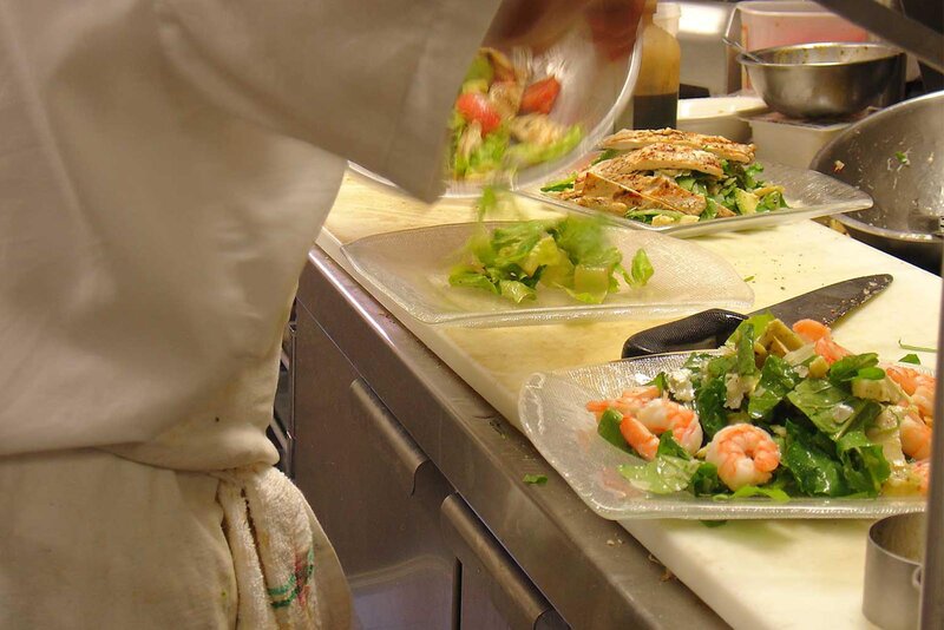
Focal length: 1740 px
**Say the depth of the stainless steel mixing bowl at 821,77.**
195.9 centimetres

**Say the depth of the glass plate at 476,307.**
141.6 centimetres

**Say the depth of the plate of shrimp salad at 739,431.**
113.2 centimetres

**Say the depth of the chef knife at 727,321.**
131.4 centimetres

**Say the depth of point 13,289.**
115.5 centimetres

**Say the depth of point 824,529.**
109.5 centimetres

